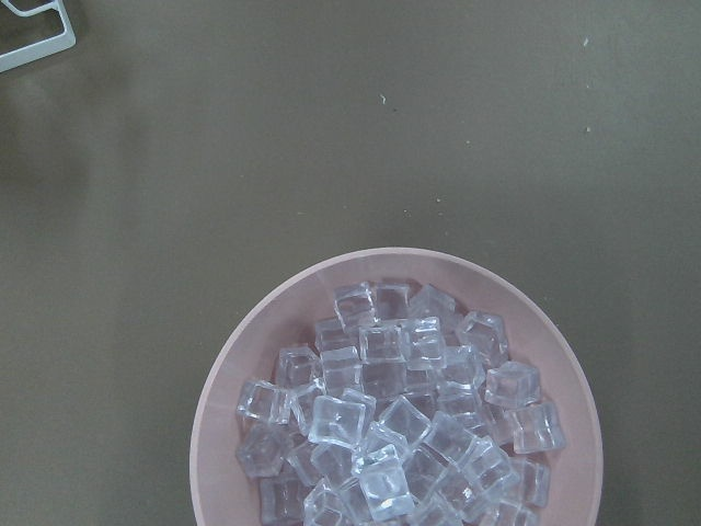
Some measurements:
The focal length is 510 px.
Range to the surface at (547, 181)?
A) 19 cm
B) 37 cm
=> B)
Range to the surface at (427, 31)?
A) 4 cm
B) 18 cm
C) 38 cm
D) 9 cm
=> C)
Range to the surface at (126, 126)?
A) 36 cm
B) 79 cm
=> A)
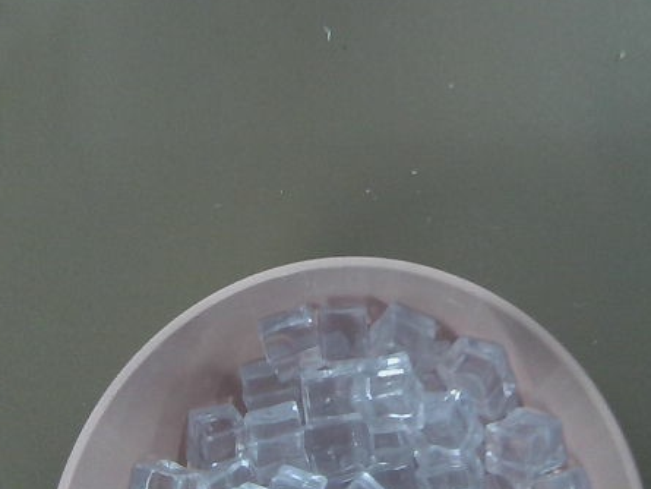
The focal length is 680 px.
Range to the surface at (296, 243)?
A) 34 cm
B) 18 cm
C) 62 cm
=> A)
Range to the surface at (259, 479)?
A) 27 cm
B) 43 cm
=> A)
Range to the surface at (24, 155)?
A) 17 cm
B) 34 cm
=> B)
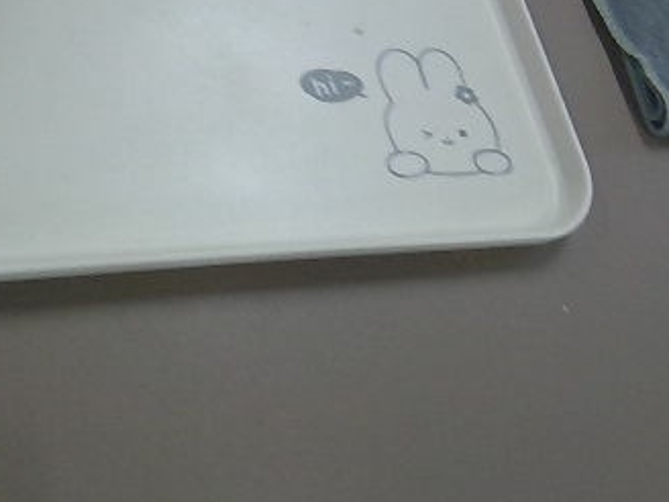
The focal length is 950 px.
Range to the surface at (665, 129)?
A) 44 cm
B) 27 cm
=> A)
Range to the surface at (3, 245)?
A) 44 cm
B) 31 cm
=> B)
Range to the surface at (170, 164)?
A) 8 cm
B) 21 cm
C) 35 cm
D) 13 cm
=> C)
